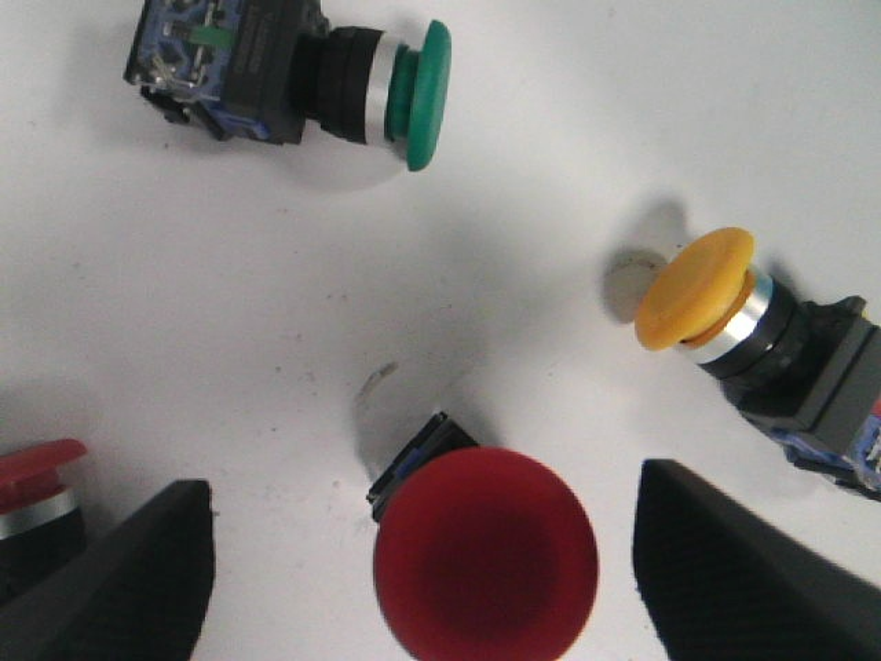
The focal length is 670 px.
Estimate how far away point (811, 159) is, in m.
0.205
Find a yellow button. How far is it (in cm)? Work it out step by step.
Pixel: (698, 288)
Endpoints: (642, 343), (751, 234)
Apparent size = sqrt((751 - 642)**2 + (343 - 234)**2) = 154 px
True size ~ 3.8 cm
Depth = focal length * true size / apparent size = 670 * 3.8 / 154 = 16.5 cm
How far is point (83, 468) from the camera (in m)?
0.187
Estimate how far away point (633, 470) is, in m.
0.193
